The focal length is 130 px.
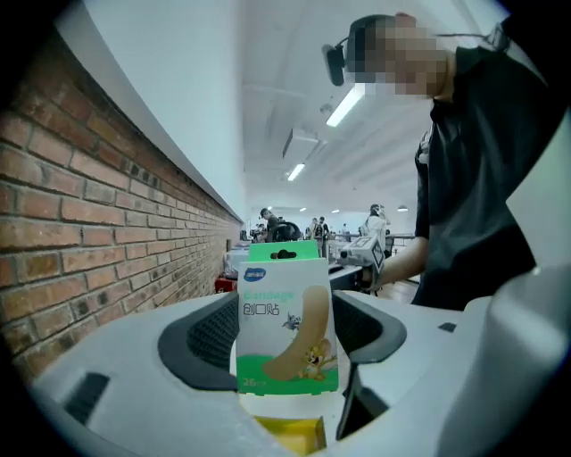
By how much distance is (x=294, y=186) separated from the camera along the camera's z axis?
4611mm

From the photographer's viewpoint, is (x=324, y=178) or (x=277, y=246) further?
(x=324, y=178)

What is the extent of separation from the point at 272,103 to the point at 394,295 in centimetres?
362.4

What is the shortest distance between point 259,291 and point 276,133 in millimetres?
2990

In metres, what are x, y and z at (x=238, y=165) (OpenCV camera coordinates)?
(-0.848, -1.112, 2.312)

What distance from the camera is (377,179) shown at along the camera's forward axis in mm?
3632

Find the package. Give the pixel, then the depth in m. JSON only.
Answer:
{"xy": [285, 308], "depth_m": 0.083}

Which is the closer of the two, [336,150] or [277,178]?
[336,150]

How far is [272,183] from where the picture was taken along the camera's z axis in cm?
458.8

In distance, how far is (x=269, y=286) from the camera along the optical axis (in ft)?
0.30

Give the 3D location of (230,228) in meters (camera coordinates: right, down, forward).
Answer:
(-1.085, 0.052, 2.614)

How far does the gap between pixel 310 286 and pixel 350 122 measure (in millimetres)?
2863

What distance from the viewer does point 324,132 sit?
2277mm

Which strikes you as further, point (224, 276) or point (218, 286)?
point (224, 276)

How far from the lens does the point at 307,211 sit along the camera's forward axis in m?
4.46

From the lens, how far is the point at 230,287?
4.780ft

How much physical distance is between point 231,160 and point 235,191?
687 millimetres

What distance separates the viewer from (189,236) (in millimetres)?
839
